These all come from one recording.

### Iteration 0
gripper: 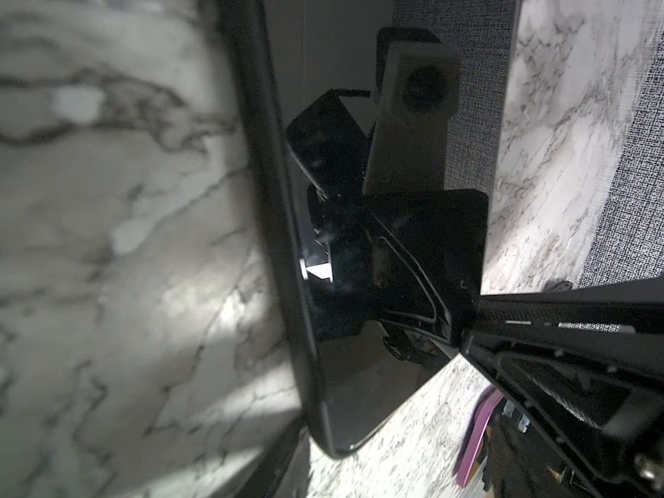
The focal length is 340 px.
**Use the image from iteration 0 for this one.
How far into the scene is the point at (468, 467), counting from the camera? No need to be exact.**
245 mm

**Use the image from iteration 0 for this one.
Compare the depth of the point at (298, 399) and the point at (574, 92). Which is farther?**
The point at (574, 92)


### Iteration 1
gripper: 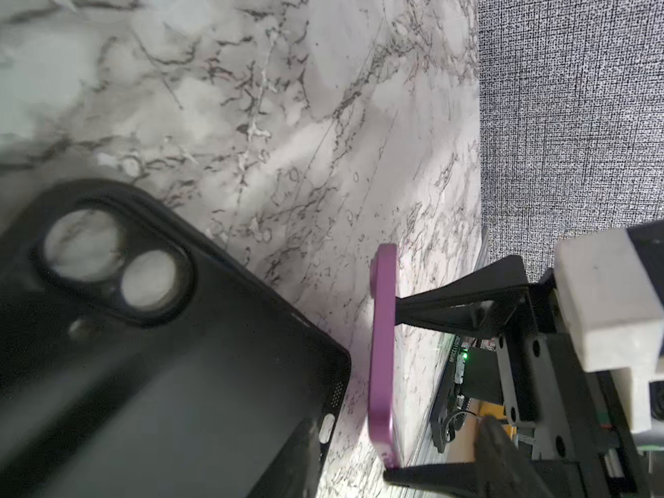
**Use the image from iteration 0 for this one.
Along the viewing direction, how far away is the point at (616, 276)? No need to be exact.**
533 mm

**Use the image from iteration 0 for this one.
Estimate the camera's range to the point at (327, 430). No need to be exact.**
96 mm

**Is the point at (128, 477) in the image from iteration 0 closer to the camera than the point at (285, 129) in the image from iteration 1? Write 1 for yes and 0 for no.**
1

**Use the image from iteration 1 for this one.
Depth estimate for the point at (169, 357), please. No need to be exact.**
114 mm

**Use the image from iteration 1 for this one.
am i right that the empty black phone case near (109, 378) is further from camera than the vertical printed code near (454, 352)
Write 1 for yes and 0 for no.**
0

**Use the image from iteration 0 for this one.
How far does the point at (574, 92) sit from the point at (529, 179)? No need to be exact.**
67 mm

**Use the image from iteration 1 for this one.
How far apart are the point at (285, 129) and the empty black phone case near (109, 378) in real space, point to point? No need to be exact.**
99 mm

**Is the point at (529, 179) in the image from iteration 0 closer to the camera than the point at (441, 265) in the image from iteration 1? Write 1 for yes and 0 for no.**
1

